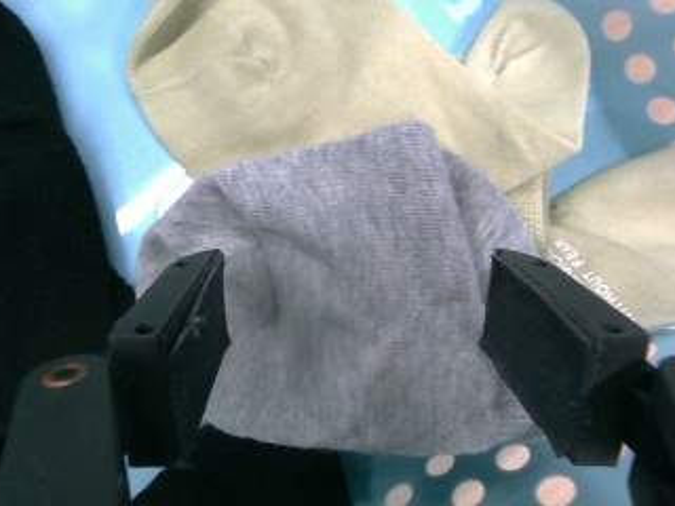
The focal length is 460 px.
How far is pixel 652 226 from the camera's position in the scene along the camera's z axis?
142mm

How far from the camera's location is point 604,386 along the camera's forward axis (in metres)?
0.07

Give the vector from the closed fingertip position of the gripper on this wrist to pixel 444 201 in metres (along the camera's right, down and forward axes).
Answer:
(0.023, -0.020, 0.002)

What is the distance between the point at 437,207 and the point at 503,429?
0.05m

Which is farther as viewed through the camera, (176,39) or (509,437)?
(176,39)

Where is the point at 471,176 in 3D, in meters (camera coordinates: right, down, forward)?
(0.036, -0.021, 0.124)

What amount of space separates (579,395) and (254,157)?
102mm

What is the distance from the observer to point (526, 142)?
133 mm

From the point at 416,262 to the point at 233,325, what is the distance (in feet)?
0.18

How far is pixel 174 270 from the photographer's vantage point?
0.286ft

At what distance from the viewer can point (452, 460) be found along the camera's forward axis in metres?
0.13

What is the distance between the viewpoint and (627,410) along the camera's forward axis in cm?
6.9

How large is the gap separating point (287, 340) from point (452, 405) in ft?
0.14

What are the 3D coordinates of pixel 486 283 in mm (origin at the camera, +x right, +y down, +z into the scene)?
(37, 8, 117)

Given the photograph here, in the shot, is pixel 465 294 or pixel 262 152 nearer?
pixel 465 294

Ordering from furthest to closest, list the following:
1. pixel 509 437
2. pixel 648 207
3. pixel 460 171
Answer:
pixel 648 207
pixel 460 171
pixel 509 437

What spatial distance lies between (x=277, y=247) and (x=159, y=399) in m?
0.06

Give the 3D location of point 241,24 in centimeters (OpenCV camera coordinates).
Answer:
(-2.8, -6.7, 13.1)

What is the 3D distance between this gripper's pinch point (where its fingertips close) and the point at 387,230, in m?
0.02

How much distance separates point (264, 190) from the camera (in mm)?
114

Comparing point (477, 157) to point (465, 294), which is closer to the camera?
point (465, 294)

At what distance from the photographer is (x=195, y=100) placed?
0.13 metres

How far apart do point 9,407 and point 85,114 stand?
83 millimetres

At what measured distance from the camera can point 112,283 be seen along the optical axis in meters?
0.12

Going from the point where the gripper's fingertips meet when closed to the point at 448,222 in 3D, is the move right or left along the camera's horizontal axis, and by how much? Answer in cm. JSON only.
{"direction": "right", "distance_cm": 2.4}

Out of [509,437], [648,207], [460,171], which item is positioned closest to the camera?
[509,437]

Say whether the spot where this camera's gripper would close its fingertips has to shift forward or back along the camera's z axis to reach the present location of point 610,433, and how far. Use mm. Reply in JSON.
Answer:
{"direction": "back", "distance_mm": 43}
